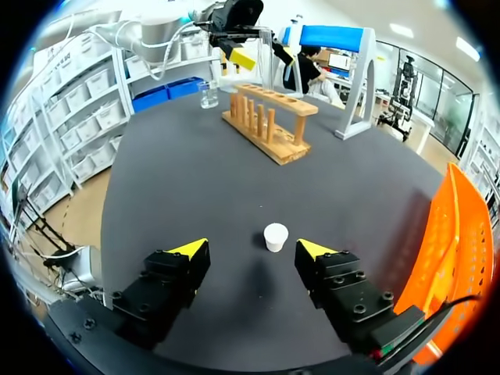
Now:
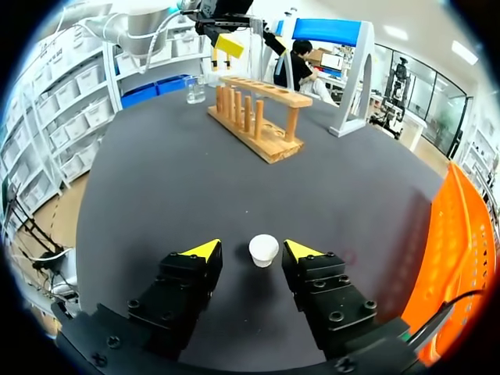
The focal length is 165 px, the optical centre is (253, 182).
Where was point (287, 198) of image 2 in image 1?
[295, 196]
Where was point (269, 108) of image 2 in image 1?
[280, 115]
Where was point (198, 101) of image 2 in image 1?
[212, 106]
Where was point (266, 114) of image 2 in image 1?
[276, 120]
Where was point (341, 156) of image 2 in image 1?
[345, 158]
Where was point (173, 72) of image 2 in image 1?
[183, 74]
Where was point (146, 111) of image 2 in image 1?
[160, 115]
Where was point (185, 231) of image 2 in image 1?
[206, 225]
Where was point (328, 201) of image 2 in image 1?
[332, 199]
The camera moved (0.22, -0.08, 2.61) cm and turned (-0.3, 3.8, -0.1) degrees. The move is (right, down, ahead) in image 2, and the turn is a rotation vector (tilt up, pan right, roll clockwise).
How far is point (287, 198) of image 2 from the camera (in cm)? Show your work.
Match in image 1: (295, 196)
Lens distortion: small
With the camera's turn undone = (295, 196) rotated by (0.3, -3.8, 0.1) degrees = (283, 195)
Disparity in x = 283 - 287 = -4 px, too small to triangulate
Estimated depth ~ 18.1 cm
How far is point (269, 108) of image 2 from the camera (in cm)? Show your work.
Match in image 1: (280, 115)
Lens distortion: too large to triangulate
Estimated depth ~ 39.3 cm
